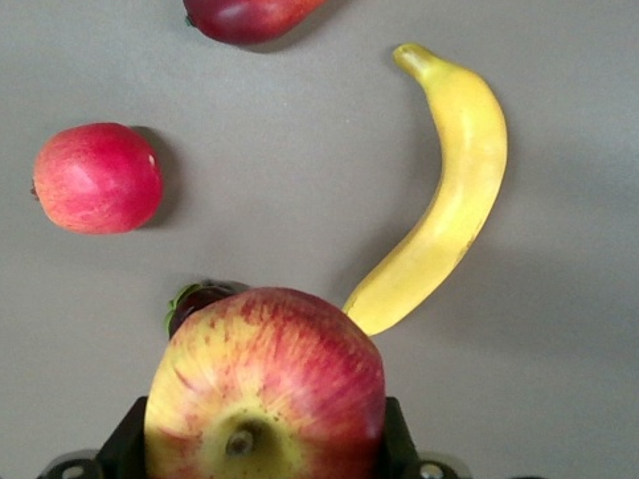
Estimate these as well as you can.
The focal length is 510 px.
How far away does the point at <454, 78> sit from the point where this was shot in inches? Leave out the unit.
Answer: 11.9
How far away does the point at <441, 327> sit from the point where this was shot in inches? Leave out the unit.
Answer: 14.4
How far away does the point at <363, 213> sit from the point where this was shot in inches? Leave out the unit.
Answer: 14.0
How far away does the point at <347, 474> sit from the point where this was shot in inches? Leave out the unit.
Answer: 5.1
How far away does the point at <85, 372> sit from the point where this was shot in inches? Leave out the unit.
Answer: 16.3
